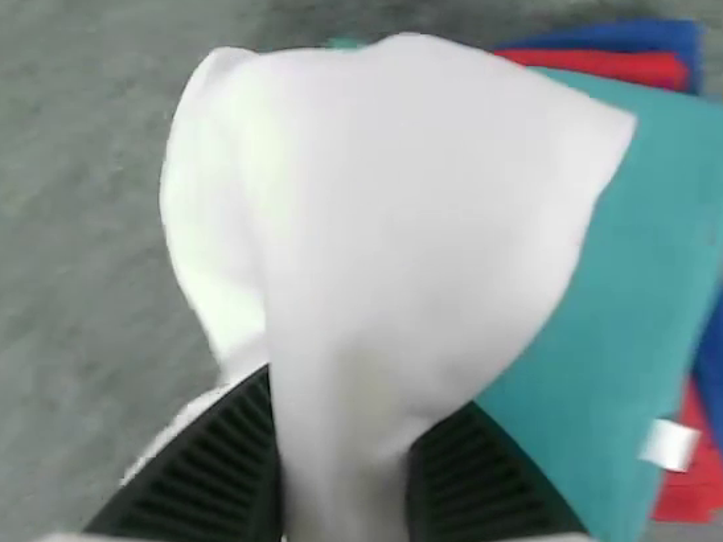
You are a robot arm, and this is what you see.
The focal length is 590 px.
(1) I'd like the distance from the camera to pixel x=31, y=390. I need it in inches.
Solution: 12.0 inches
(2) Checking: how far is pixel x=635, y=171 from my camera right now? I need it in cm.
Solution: 17.8 centimeters
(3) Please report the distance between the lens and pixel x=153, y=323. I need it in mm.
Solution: 293 millimeters
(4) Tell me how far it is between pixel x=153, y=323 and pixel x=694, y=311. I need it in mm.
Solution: 232 millimeters
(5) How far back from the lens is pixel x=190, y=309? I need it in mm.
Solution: 289 millimeters
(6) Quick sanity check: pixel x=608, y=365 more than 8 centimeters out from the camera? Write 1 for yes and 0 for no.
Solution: 1
